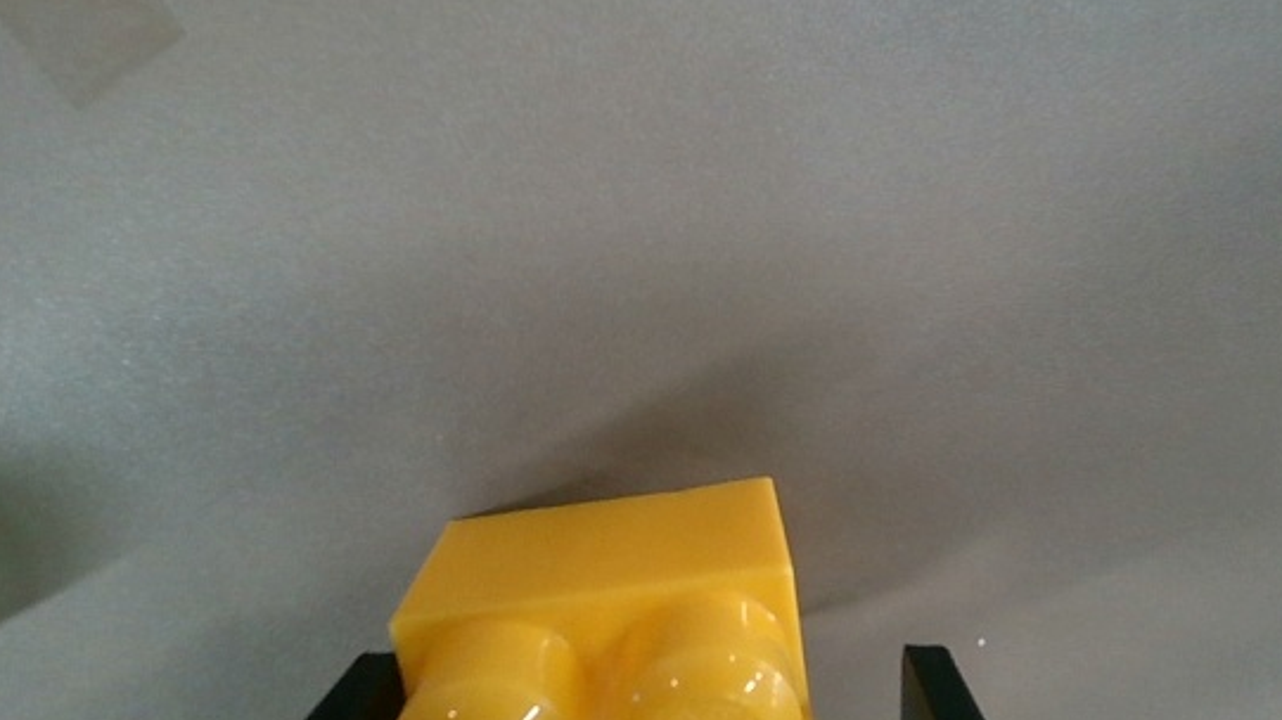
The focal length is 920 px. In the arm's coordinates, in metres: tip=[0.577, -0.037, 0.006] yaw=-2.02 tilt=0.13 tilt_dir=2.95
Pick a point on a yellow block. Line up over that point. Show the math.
Yellow block: at (622, 631)
Spot straight below the gripper: (658, 674)
Error right in the image ≈ -0.004 m
Error up in the image ≈ 0.022 m
Image right, in the arm's axes = (cos(yaw), sin(yaw)) = (cos(-2.02), sin(-2.02)) = (-0.434, -0.901)
Image up, in the arm's axes = (-sin(yaw), cos(yaw)) = (0.901, -0.434)
Move = error right × image right + error up × image up = -0.004 × (-0.434, -0.901) + 0.022 × (0.901, -0.434) = (0.022, -0.006) m
Goal = tip + move = (0.577, -0.037) + (0.022, -0.006) = (0.599, -0.043) m
Length of the move = √(0.022² + (-0.006)²) = 0.023 m
Lined up before moving (within 0.02 m)? 0.023 ≥ 0.02, so no
